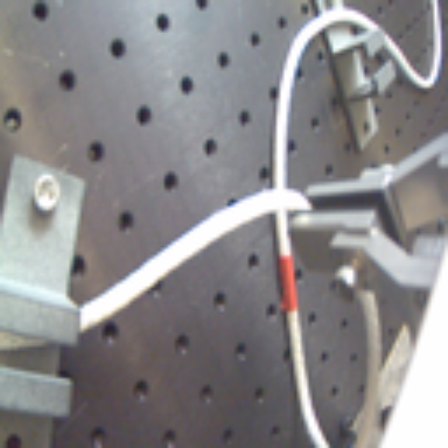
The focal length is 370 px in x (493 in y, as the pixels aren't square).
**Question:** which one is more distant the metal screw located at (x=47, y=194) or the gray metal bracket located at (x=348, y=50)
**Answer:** gray metal bracket

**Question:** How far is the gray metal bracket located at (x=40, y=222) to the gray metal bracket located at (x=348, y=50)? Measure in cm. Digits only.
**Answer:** 19.5

